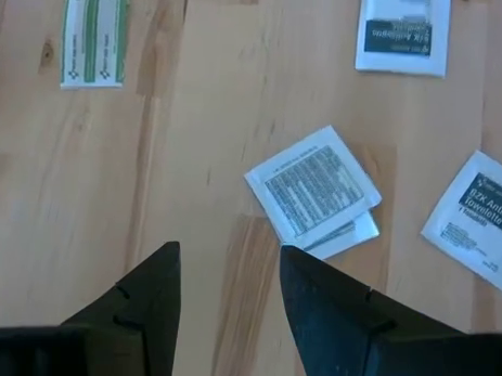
Q: Is a leftward sweep from the image centre the one that risks meeting the small white packet at x=483, y=207?
A: No
Q: After a left-right flip of the picture, where would the small white packet at x=483, y=207 sit relative to the green-striped packet at x=94, y=27: left or right?
A: Left
Q: Between the green-striped strip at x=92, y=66 and the image centre, which has the smaller pixel x-coordinate, the centre or the object?
A: The object
Q: If a horizontal line swept down the image from its top edge, which would it touch first, the small white packet at x=483, y=207 or the green-striped packet at x=94, y=27?
A: The green-striped packet
Q: Would a rightward sideways sweep of the gripper, in the camera's view, be the direction that could clip the green-striped strip?
A: No
Q: From the camera's point of view, which way should the gripper move to get away from the green-striped packet at x=94, y=27, right or left?
A: Right
